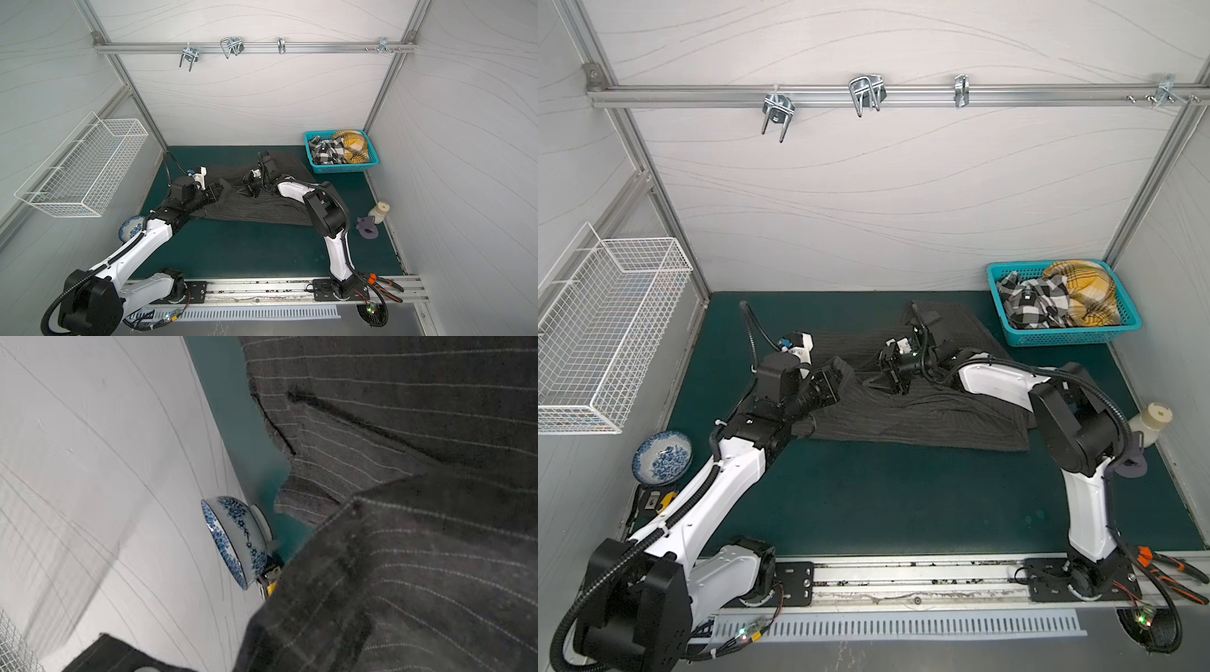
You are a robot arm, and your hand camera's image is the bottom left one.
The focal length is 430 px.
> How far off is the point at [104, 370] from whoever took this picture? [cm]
About 50.2 cm.
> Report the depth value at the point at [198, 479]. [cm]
Maybe 57.5 cm.
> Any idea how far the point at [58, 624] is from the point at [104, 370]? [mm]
Looks like 324 mm.
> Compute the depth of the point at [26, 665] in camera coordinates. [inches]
The depth is 22.2 in.
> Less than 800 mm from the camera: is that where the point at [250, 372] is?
Yes
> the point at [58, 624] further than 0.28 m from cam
Yes
